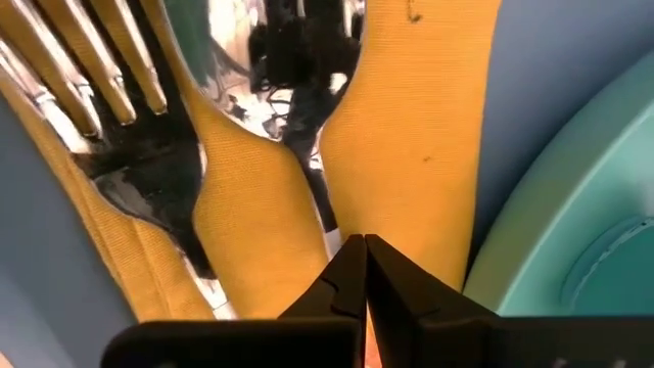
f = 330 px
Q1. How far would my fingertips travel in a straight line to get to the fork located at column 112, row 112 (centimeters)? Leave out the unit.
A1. 7.7

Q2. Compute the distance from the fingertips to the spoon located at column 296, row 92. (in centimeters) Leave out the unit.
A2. 5.4

